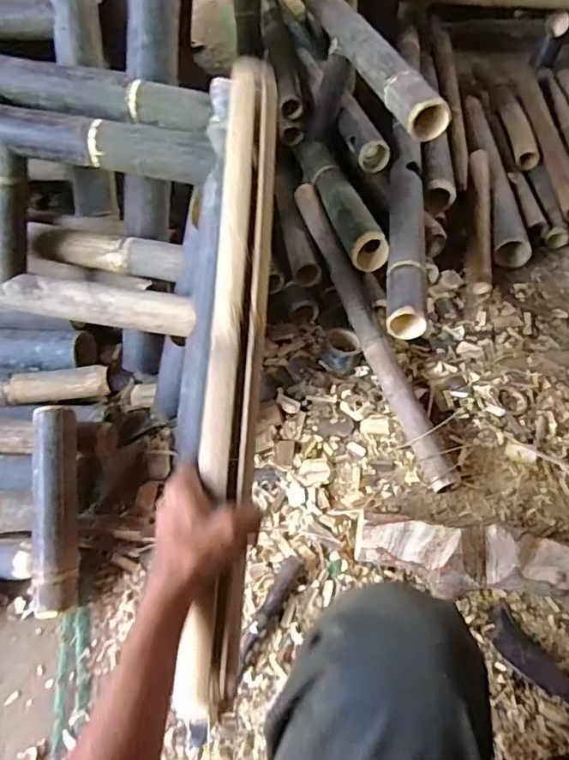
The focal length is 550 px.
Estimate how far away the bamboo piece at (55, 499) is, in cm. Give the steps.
Edges: (55, 405), (54, 616)
True span ≈ 28.3 cm
Span in the image = √((55 - 54)² + (616 - 405)²) = 211 px
Depth = focal length · true span / span in the image = 550 · 28.3 / 211 = 73.8 cm
